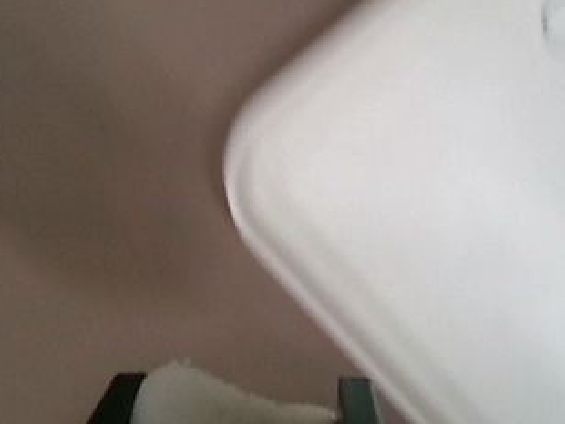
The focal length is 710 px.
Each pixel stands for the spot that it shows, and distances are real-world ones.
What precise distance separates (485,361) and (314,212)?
0.283ft

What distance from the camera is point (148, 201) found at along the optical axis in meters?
0.239

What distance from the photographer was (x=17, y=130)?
0.751ft

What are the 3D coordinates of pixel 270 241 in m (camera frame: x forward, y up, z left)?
(0.240, -0.010, 0.004)

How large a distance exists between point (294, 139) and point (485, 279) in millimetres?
85

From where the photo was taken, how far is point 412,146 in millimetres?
235

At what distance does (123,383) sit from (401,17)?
142 mm

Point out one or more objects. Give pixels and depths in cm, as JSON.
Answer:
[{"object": "tray", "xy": [553, 277], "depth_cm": 25.3}]

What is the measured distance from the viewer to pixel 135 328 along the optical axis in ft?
0.822

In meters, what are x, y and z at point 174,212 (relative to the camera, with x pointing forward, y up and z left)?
(0.240, 0.000, 0.037)

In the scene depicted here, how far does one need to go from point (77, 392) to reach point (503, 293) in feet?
0.512

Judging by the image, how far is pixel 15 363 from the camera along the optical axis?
0.251m

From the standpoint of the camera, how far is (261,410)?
0.142m

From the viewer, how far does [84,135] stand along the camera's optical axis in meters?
0.231

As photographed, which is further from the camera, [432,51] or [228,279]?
[228,279]

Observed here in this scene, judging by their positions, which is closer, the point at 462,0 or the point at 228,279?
the point at 462,0

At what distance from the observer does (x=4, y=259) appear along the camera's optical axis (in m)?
0.240
